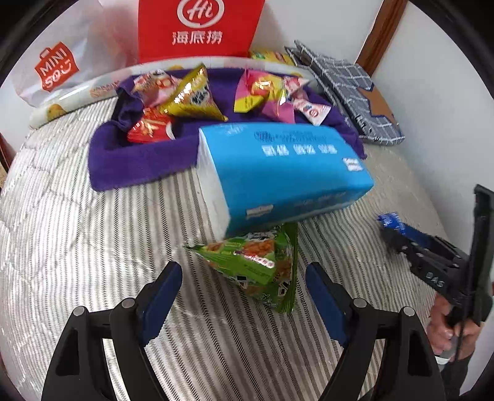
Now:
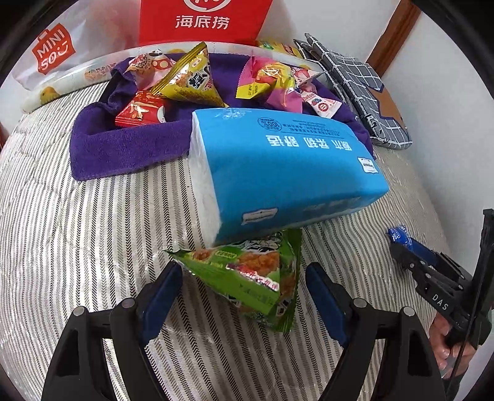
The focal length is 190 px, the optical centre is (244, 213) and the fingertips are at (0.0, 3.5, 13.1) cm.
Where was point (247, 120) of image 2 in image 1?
[245, 135]
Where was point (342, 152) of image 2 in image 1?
[328, 155]
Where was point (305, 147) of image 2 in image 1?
[295, 154]
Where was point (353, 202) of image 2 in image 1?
[339, 197]
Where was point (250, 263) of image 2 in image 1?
[252, 248]
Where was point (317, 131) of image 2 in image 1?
[305, 138]
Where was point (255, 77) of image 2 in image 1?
[250, 91]
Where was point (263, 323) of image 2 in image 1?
[268, 304]
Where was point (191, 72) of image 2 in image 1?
[193, 91]
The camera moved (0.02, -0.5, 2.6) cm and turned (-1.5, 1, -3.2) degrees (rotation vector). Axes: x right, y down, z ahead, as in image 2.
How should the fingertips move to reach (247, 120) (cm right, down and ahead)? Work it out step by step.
In image 1: (245, 135)
Lens distortion: small
Without the rotation = (245, 135) rotated by (1.5, -1, 3.2) degrees = (246, 129)
Shift in y = 129 - 120 = 9 px, too small to triangulate
Depth ≈ 11.1 cm
Right of the camera ≈ 0.2 cm
Down from the camera ≈ -6.0 cm
Offset = (right, down, depth) - fingertips = (0.2, -6.0, 11.1) - (0.0, 3.5, 13.1) = (0.2, -9.5, -2.0) cm
Is that point where the fingertips would close? no
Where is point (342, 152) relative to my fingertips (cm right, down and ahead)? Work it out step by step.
In image 1: (328, 155)
Lens distortion: too large to triangulate
Depth ≈ 12.4 cm
Right of the camera ≈ 7.4 cm
Down from the camera ≈ -4.7 cm
Offset = (right, down, depth) - fingertips = (7.4, -4.7, 12.4) - (0.0, 3.5, 13.1) = (7.4, -8.2, -0.7) cm
Is that point where the fingertips would close? no
